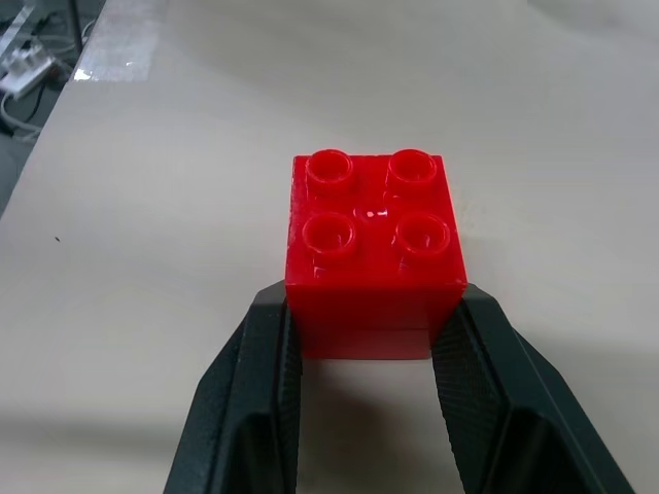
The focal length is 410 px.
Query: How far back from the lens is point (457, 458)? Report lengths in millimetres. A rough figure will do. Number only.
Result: 73
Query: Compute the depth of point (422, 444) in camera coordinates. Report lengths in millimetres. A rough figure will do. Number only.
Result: 84
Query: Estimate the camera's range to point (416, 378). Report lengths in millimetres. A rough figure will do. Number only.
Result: 92
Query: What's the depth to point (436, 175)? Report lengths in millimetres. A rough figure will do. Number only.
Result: 80
